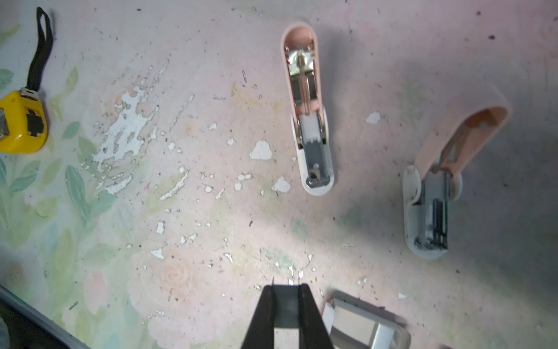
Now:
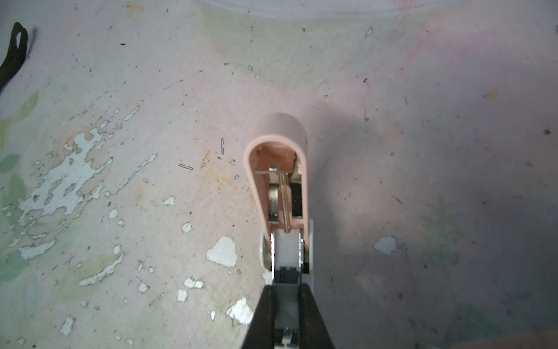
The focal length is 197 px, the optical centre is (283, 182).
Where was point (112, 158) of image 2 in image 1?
[158, 106]
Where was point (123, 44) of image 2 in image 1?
[139, 9]
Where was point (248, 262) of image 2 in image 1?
[280, 153]
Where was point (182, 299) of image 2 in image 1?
[239, 189]
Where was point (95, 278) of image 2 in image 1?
[171, 192]
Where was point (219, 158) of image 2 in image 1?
[243, 86]
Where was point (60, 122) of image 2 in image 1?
[105, 88]
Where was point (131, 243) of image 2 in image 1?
[191, 162]
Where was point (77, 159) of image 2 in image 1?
[129, 113]
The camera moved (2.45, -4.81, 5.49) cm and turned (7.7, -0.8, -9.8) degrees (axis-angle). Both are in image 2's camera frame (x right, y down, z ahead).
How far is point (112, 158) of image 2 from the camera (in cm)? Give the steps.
In image 1: (158, 106)
Lens distortion: small
With the camera's turn undone = (158, 106) rotated by (-7.7, 0.8, 9.8) degrees = (179, 117)
Shift in x = 179 - 112 = 67 px
Pixels from centre = 179 - 283 = -104 px
Depth = (focal length * move right - pixels from centre * move ahead) / shift = (197 * 2.45 - (-104) * 5.49) / 67 = (482.65 - (-570.96)) / 67 = 1053.61 / 67 = 15.7 cm
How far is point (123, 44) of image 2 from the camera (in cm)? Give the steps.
In image 1: (139, 9)
Lens distortion: small, but non-square pixels can throw off triangulation
Estimated depth: about 17.9 cm
